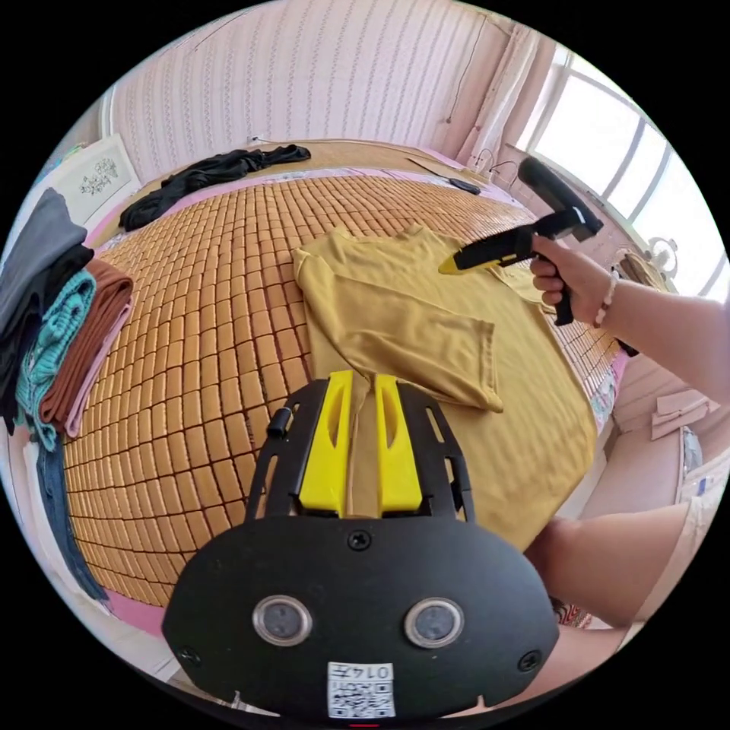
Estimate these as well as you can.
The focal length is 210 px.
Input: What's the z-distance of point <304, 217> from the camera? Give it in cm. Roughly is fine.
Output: ~41 centimeters
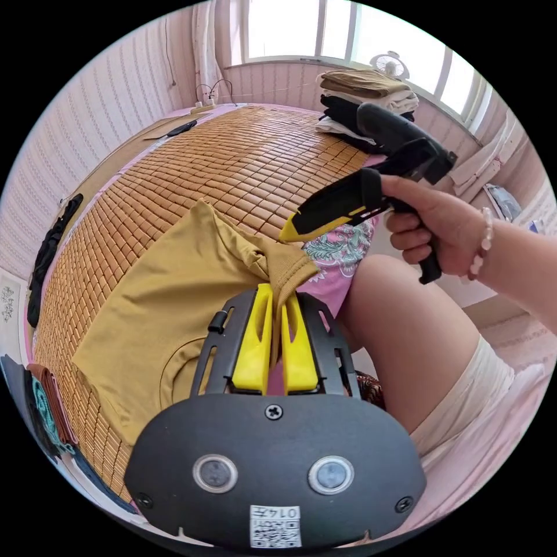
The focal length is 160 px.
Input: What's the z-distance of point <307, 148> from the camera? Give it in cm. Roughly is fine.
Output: ~45 centimeters
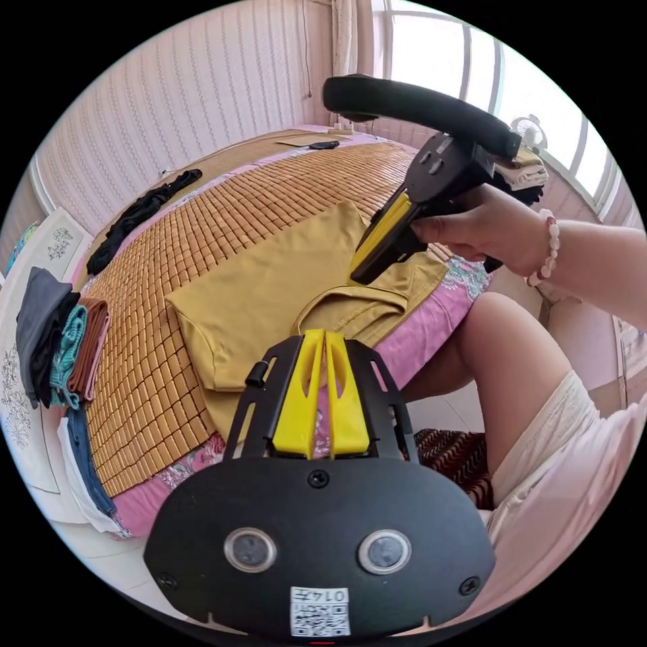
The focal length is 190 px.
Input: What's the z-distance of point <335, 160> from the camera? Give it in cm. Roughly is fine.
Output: ~71 centimeters
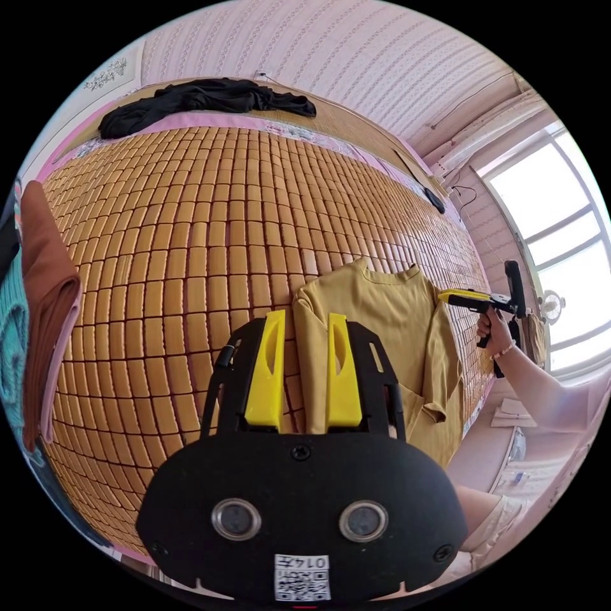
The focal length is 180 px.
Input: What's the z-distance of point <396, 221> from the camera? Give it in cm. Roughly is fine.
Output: ~45 centimeters
